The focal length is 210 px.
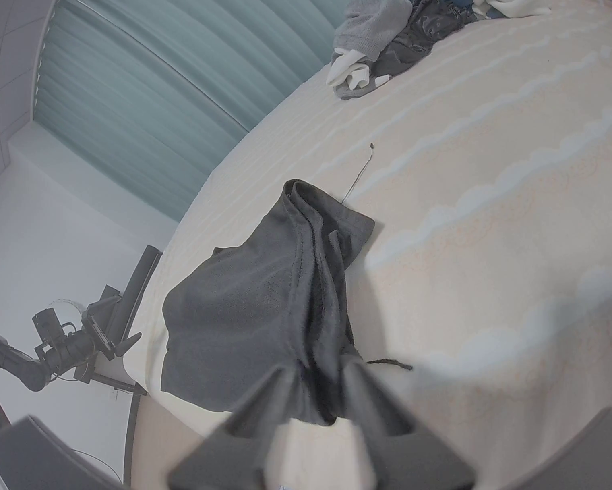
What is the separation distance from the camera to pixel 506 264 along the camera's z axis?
0.238ft

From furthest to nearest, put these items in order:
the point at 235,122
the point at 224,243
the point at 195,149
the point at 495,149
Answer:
the point at 195,149, the point at 235,122, the point at 224,243, the point at 495,149

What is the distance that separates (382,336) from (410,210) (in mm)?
83

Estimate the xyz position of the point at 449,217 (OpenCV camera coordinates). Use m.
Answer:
(0.085, -0.017, 0.107)

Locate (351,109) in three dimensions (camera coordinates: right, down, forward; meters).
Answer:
(0.072, -0.220, 0.298)

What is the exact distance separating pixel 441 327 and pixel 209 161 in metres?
2.151

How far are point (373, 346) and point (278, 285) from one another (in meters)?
0.086

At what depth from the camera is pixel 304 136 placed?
0.371m

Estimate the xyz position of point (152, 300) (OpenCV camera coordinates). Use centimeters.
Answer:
(-56.5, 19.8, 65.0)

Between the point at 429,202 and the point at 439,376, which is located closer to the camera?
the point at 439,376

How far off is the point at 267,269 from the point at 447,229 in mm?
138

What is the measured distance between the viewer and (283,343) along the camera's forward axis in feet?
0.444

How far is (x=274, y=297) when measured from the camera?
6.29 inches

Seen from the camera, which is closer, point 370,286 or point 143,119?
point 370,286

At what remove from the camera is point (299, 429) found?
9.7 centimetres

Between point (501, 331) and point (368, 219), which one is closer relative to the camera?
point (501, 331)

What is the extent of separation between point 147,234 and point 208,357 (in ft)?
8.596

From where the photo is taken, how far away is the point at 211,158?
5.853 feet

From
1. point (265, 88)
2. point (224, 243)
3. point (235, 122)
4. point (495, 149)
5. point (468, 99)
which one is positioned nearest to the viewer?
point (495, 149)

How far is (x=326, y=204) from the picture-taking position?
0.605 feet

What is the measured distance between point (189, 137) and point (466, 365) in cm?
214.8

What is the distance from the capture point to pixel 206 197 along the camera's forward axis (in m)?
0.883

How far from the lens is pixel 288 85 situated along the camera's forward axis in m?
1.290
